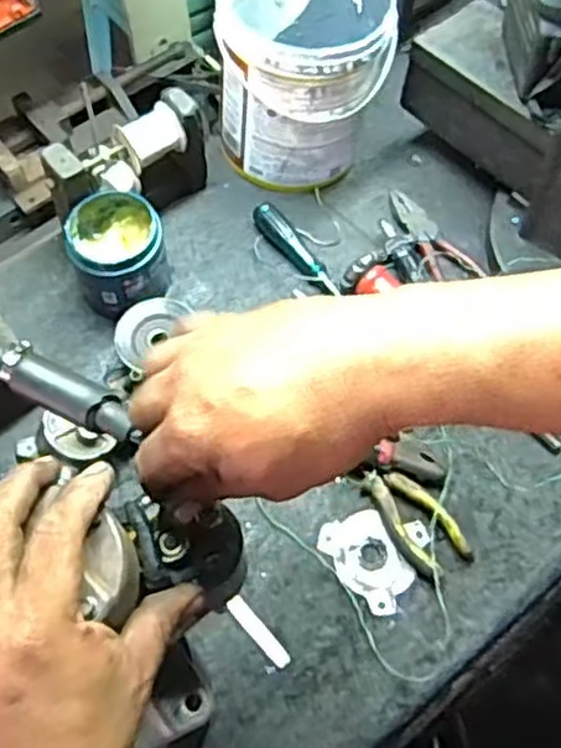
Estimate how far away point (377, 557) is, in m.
0.675
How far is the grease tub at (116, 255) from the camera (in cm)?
79.9
